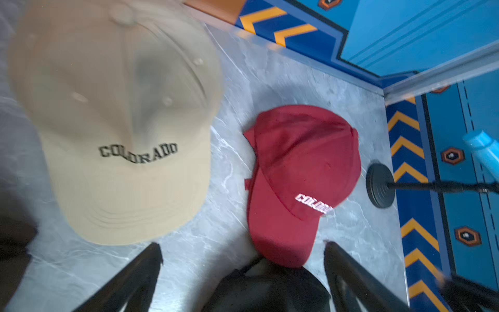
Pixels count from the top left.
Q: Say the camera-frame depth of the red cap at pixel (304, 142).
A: 243 millimetres
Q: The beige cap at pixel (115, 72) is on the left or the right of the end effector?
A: left
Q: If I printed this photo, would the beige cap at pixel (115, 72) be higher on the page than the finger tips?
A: yes
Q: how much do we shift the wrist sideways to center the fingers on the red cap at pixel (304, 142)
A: right by 84 millimetres
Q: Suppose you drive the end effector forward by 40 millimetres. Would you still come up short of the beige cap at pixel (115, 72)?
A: yes
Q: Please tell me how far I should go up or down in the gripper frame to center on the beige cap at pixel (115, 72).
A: up by 80 millimetres
